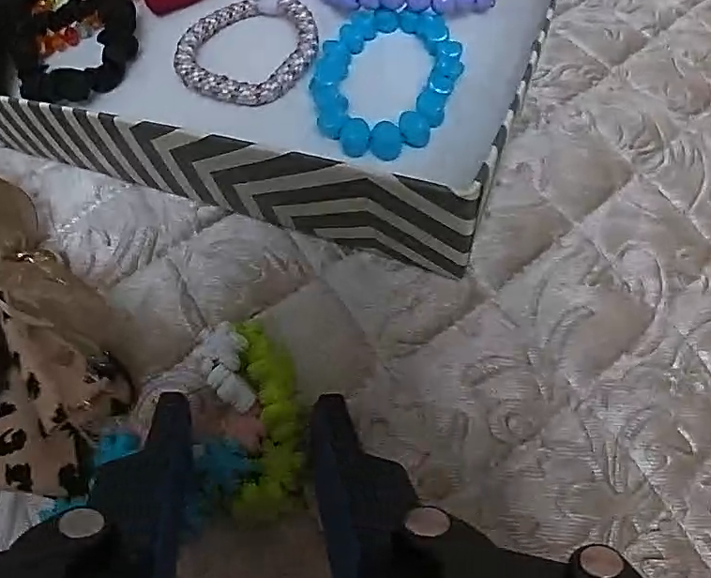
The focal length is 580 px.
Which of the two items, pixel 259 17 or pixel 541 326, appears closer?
pixel 541 326

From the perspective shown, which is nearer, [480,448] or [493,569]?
[493,569]

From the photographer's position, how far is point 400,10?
197mm

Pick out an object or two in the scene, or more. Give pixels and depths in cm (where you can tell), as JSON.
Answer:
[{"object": "silver bracelet", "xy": [249, 46]}, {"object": "blue bead bracelet", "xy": [384, 83]}, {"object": "leopard-print bow", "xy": [38, 427], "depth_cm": 11.7}, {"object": "striped box", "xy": [234, 173], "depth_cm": 14.3}, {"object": "quilted cream bedspread", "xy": [703, 257], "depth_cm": 14.4}]

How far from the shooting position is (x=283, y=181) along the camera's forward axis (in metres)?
0.138

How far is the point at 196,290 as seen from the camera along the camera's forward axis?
15.6cm

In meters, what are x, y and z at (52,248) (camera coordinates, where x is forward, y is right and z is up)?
(0.169, -0.097, 0.013)

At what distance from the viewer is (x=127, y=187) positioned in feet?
0.585

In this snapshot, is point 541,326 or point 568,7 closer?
point 541,326

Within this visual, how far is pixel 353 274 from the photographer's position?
0.502 ft

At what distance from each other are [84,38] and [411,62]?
0.151 meters

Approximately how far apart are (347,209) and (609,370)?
0.249 feet

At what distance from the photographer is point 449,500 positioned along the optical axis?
0.395 feet

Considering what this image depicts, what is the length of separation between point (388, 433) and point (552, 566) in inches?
2.30

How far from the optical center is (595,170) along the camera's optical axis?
16.3cm

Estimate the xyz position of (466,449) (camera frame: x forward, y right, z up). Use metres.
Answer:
(0.126, 0.026, -0.036)

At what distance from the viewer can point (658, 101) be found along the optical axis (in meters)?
0.176

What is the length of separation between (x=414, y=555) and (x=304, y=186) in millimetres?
90
